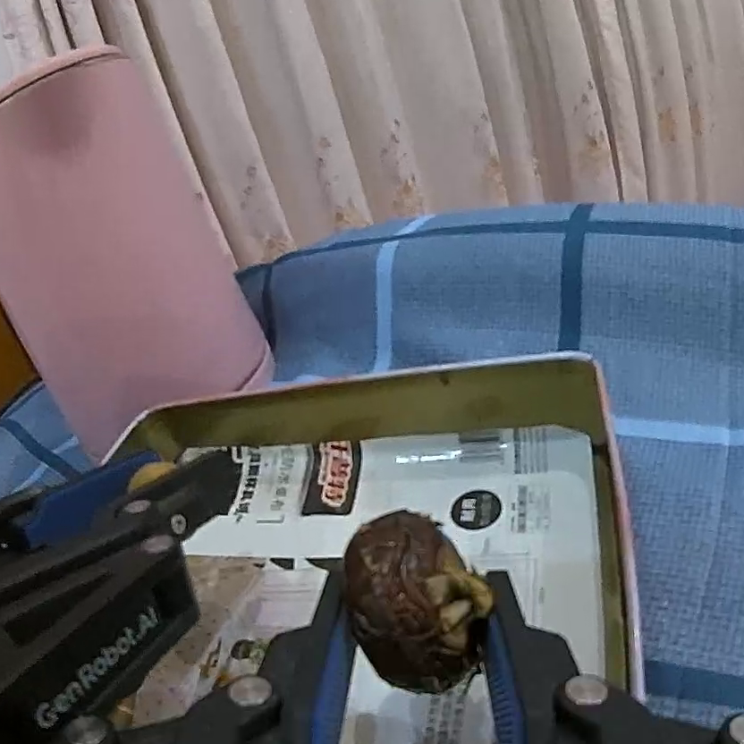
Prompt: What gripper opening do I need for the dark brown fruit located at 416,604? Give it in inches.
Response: 1.4

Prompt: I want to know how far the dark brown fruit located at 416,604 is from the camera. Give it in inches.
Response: 3.9

